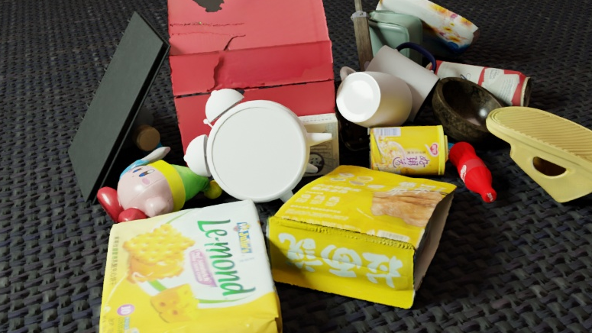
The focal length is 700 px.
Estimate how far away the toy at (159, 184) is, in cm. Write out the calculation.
Edges: (107, 214), (214, 180)
True size ≈ 14.0 cm
Apparent size = √((214 - 107)² + (214 - 180)²) = 112 px
Distance from the camera = focal length · true size / apparent size = 700 · 14.0 / 112 = 87.5 cm
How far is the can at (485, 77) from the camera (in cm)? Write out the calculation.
Edges: (436, 75), (529, 87)
True size ≈ 15.2 cm
Apparent size = √((529 - 436)² + (87 - 75)²) = 94 px
Distance from the camera = focal length · true size / apparent size = 700 · 15.2 / 94 = 113.2 cm
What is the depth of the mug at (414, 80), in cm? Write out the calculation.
Edges: (382, 46), (426, 98)
True size ≈ 10.4 cm
Apparent size = √((426 - 382)² + (98 - 46)²) = 68 px
Distance from the camera = focal length · true size / apparent size = 700 · 10.4 / 68 = 107.1 cm
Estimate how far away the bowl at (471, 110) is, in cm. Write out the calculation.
Edges: (431, 106), (502, 106)
True size ≈ 10.4 cm
Apparent size = 502 - 431 = 71 px
Distance from the camera = focal length · true size / apparent size = 700 · 10.4 / 71 = 102.5 cm
